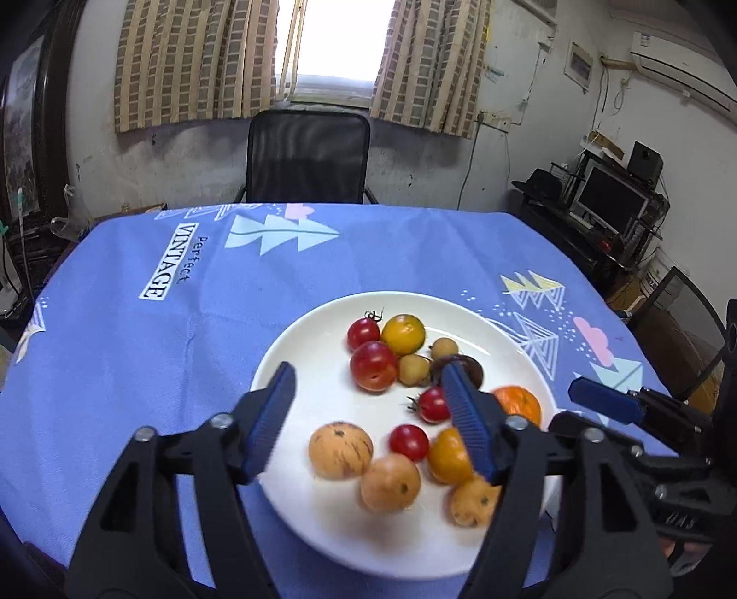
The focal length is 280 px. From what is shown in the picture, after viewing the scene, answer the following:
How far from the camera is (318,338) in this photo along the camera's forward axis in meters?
0.244

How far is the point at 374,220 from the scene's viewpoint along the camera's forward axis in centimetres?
45.5

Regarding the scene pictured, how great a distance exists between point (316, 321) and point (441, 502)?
184 millimetres

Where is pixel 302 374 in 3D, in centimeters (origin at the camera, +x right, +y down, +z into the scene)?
(-5.4, 6.9, 22.4)

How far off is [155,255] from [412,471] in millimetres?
396

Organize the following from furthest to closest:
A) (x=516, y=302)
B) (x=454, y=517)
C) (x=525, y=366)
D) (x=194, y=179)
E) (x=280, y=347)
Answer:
(x=194, y=179) > (x=516, y=302) > (x=525, y=366) > (x=280, y=347) > (x=454, y=517)

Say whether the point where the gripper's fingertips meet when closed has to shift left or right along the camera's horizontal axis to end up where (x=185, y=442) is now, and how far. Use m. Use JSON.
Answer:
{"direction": "left", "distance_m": 0.055}

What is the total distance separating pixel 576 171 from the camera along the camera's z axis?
127.6 centimetres

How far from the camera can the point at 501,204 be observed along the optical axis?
145.1 centimetres

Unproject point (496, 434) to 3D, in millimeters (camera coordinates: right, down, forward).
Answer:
(38, 42, 71)

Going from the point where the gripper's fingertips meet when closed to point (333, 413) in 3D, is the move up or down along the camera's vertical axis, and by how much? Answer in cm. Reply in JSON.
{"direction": "down", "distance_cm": 6.1}

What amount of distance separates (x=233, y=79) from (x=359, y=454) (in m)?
1.073

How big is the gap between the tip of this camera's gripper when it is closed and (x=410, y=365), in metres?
0.108

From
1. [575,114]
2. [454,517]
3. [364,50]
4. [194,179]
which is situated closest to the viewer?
[454,517]

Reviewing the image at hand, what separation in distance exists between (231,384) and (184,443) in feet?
0.528

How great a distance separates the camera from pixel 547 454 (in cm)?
6.2

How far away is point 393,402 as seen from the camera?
22.5cm

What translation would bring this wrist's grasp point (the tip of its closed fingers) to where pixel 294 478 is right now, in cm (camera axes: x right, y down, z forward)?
(-4.9, 8.8, 2.2)

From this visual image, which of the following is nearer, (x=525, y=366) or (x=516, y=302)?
(x=525, y=366)

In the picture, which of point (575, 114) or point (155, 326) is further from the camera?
point (575, 114)

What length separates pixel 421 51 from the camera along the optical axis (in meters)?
0.758

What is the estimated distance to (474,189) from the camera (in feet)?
4.476

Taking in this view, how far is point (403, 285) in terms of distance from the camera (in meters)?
0.350

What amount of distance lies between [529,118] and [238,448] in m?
1.721

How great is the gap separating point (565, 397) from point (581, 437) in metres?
0.256

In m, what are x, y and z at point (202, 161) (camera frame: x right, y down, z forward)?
(-0.694, -0.550, 0.948)
